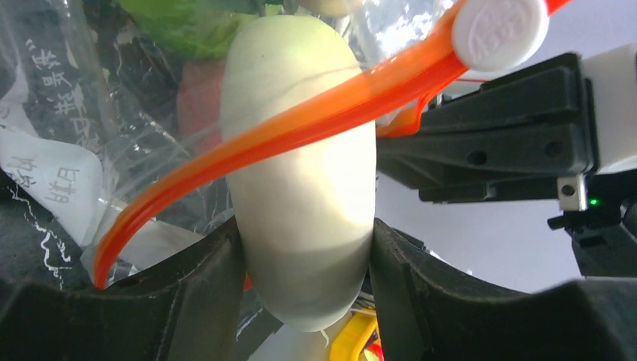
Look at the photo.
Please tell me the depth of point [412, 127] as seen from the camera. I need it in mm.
around 178mm
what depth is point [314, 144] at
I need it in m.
around 0.096m
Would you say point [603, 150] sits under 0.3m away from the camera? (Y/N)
Y
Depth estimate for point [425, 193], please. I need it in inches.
around 8.9in
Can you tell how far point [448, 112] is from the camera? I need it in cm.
around 17.8cm
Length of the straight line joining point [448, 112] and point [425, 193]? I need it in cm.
around 6.6cm
